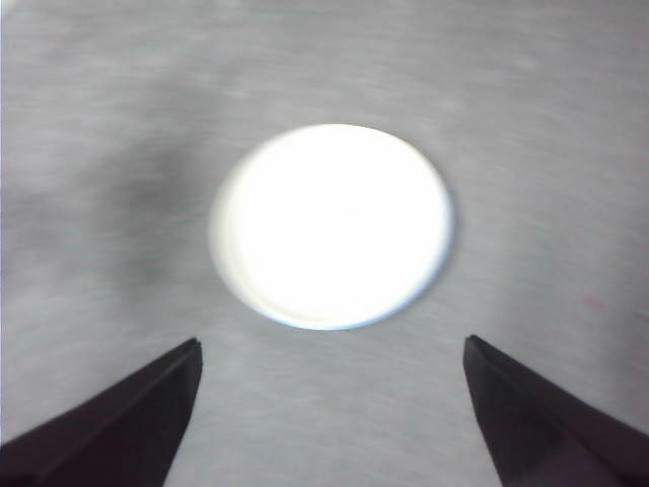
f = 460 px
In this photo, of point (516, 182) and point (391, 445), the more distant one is point (516, 182).
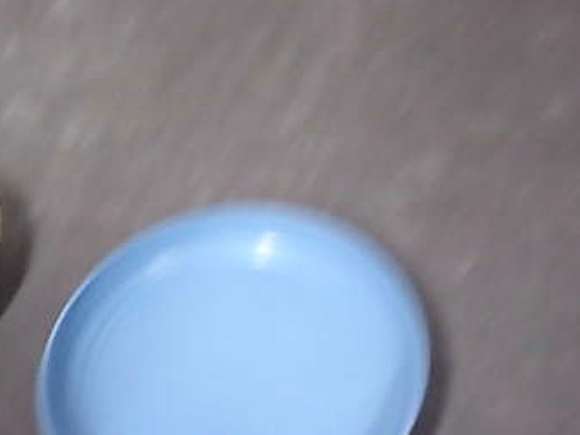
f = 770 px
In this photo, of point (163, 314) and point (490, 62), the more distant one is point (490, 62).
